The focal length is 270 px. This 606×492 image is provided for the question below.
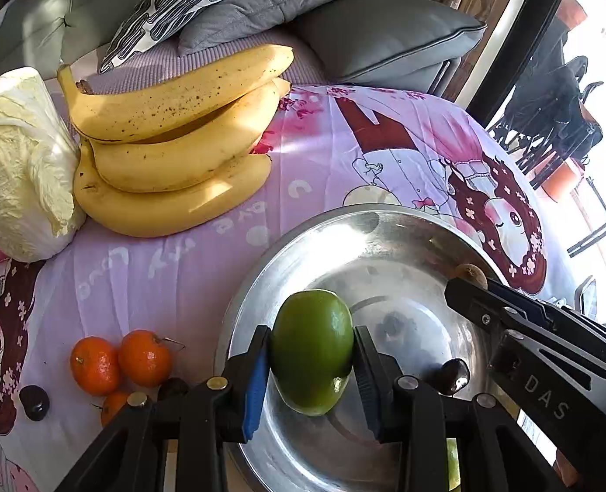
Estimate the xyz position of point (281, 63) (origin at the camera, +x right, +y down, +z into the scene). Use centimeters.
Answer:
(-1.8, -14.5, 17.7)

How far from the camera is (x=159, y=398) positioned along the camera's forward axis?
0.407 ft

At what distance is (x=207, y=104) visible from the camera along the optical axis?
161 millimetres

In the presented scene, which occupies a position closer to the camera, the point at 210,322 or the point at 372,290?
the point at 210,322

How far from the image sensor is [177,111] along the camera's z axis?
0.150 metres

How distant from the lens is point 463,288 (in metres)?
0.128

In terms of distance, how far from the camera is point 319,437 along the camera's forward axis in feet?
0.455

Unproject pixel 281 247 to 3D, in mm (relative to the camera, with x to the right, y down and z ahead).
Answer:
(-13, 1, 163)

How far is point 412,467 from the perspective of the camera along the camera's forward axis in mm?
42

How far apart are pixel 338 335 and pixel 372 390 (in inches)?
1.11

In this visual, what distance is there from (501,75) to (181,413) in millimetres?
979

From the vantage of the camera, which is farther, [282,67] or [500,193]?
[500,193]

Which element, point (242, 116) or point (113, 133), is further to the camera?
point (242, 116)

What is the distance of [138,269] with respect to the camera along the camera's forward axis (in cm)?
17.7

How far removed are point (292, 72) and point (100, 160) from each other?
325mm

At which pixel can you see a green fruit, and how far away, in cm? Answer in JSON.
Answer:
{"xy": [312, 352], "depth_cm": 9.6}

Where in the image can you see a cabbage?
(13, 161)

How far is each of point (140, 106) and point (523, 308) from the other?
0.266 metres

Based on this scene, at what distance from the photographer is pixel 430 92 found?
423 mm
